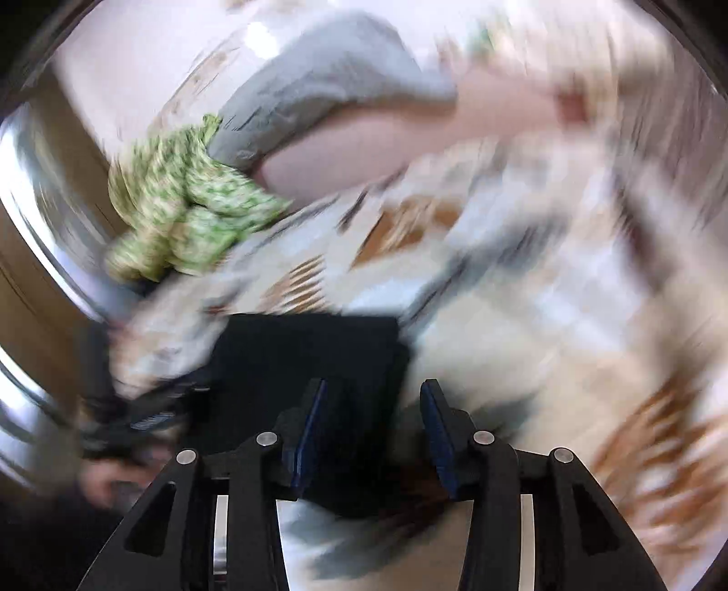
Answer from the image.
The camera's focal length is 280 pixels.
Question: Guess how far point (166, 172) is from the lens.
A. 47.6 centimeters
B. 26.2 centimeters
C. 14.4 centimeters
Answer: A. 47.6 centimeters

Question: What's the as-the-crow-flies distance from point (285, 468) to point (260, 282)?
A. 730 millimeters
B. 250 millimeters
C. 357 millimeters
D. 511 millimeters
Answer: C. 357 millimeters

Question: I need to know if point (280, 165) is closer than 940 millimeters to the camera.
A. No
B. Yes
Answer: B. Yes

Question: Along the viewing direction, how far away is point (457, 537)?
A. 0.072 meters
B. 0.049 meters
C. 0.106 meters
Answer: C. 0.106 meters

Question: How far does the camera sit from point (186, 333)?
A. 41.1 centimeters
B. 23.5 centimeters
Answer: A. 41.1 centimeters

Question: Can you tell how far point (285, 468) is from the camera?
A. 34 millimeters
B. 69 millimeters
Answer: B. 69 millimeters

